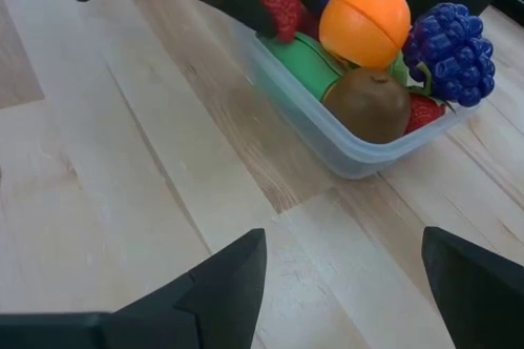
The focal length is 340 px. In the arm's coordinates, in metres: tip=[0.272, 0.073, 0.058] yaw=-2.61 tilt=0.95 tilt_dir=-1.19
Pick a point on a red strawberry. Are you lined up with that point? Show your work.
Red strawberry: pixel (285, 16)
Where the gripper would land if lowered straight down: (300, 303)
Offset right in the picture ≈ -0.023 m
Offset up in the picture ≈ 0.158 m
Picture right, in the arm's axes = (cos(yaw), sin(yaw)) = (cos(-2.61), sin(-2.61)) = (-0.862, -0.507)
Picture up, in the arm's axes = (-sin(yaw), cos(yaw)) = (0.507, -0.862)
Move = offset right · picture right + offset up · picture up = -0.023 · (-0.862, -0.507) + 0.158 · (0.507, -0.862) = (0.100, -0.125) m
Goal = tip + move = (0.272, 0.073) + (0.100, -0.125) = (0.372, -0.052) m
Distance to move = √(0.100² + (-0.125)²) = 0.160 m
Lined up (within 0.02 m)? 0.160 ≥ 0.02, so no
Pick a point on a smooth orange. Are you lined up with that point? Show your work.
Smooth orange: pixel (364, 26)
Where the gripper would land if lowered straight down: (300, 303)
Offset right in the picture ≈ 0.020 m
Offset up in the picture ≈ 0.131 m
Picture right, in the arm's axes = (cos(yaw), sin(yaw)) = (cos(-2.61), sin(-2.61)) = (-0.862, -0.507)
Picture up, in the arm's axes = (-sin(yaw), cos(yaw)) = (0.507, -0.862)
Move = offset right · picture right + offset up · picture up = 0.020 · (-0.862, -0.507) + 0.131 · (0.507, -0.862) = (0.049, -0.123) m
Goal = tip + move = (0.272, 0.073) + (0.049, -0.123) = (0.321, -0.050) m
Distance to move = √(0.049² + (-0.123)²) = 0.132 m
Lined up (within 0.02 m)? 0.132 ≥ 0.02, so no
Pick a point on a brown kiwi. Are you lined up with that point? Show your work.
Brown kiwi: pixel (367, 99)
Where the gripper would land if lowered straight down: (300, 303)
Offset right in the picture ≈ 0.024 m
Offset up in the picture ≈ 0.095 m
Picture right, in the arm's axes = (cos(yaw), sin(yaw)) = (cos(-2.61), sin(-2.61)) = (-0.862, -0.507)
Picture up, in the arm's axes = (-sin(yaw), cos(yaw)) = (0.507, -0.862)
Move = offset right · picture right + offset up · picture up = 0.024 · (-0.862, -0.507) + 0.095 · (0.507, -0.862) = (0.027, -0.094) m
Goal = tip + move = (0.272, 0.073) + (0.027, -0.094) = (0.299, -0.021) m
Distance to move = √(0.027² + (-0.094)²) = 0.098 m
Lined up (within 0.02 m)? 0.098 ≥ 0.02, so no
